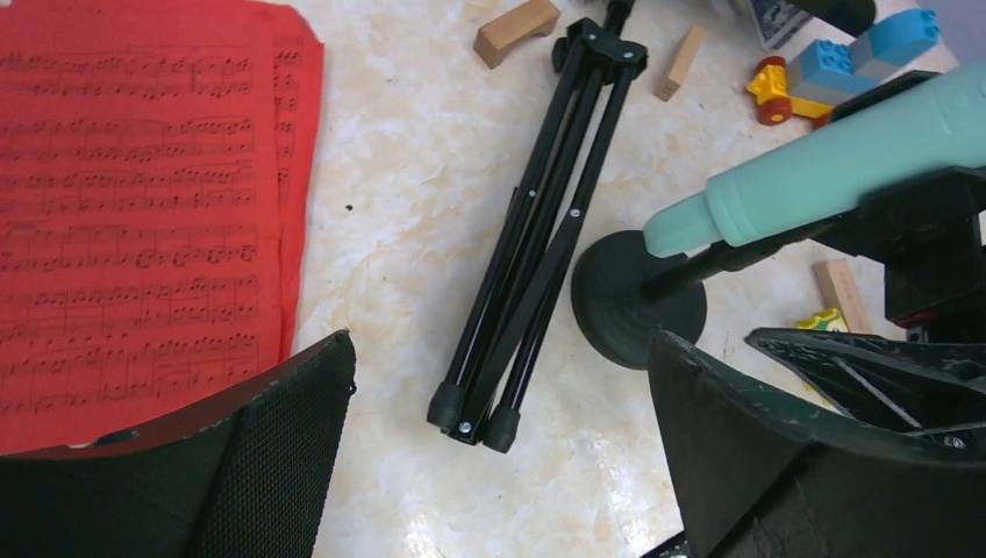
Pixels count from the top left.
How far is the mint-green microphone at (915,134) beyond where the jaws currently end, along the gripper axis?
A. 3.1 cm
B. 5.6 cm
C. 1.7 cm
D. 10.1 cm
B. 5.6 cm
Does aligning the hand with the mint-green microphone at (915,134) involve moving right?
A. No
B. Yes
B. Yes
